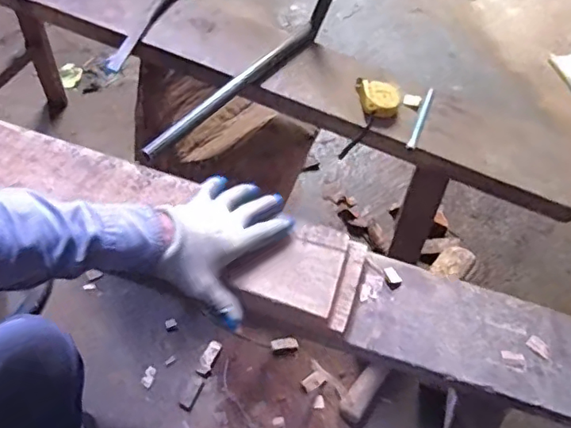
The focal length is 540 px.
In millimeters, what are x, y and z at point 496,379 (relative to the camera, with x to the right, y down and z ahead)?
(229, 183, 610)

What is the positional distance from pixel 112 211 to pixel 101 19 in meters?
0.512

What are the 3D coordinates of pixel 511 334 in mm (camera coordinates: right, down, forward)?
(260, 143, 654)

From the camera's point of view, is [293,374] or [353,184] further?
[353,184]

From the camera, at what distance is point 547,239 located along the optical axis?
4.559 ft

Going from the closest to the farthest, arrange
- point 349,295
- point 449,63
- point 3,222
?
point 3,222, point 349,295, point 449,63

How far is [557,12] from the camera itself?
1895 mm

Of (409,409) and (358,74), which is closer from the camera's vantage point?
(358,74)

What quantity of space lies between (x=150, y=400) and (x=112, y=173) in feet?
1.715

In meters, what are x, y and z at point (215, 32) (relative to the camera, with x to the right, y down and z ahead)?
(-0.116, -0.291, 0.882)

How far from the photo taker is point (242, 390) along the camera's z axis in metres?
1.017

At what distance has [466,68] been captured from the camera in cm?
171.5

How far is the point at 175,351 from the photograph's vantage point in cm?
103.9

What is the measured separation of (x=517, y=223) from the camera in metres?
1.399

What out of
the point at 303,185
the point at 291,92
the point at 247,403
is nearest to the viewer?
the point at 291,92

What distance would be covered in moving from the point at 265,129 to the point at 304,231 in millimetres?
344

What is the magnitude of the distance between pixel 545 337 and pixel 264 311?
572 mm

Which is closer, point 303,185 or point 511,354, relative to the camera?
point 511,354

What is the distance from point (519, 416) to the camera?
3.631 ft

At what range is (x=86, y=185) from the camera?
2.063ft

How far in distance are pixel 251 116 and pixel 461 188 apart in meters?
0.666

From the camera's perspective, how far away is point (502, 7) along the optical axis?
6.286ft

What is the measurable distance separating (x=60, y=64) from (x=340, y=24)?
2.797ft
